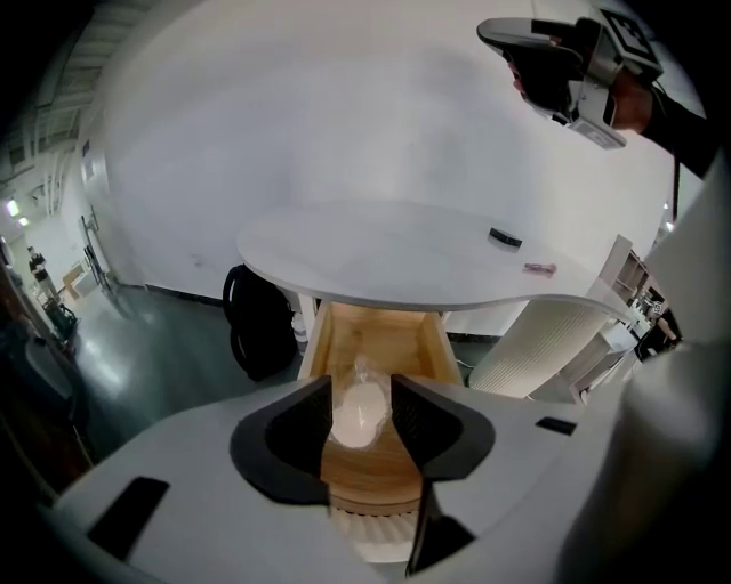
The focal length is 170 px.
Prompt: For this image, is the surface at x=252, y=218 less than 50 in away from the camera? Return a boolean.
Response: true

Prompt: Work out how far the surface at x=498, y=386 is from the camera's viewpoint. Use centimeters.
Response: ~53.1 cm

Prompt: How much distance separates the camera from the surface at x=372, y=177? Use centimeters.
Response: ~56.4 cm

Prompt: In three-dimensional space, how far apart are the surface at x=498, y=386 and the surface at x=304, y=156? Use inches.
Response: ~45.7 in

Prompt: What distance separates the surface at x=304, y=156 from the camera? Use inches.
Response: ~20.9 in

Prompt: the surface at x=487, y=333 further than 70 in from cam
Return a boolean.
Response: false

